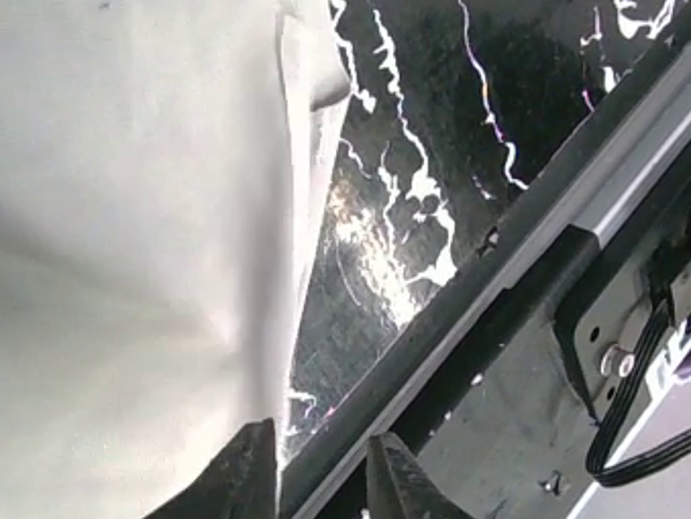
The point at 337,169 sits 7.4 in from the camera.
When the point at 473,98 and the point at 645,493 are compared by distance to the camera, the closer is the point at 473,98.
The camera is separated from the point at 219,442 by 7.5 in.
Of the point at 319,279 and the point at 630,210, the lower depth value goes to the point at 319,279.
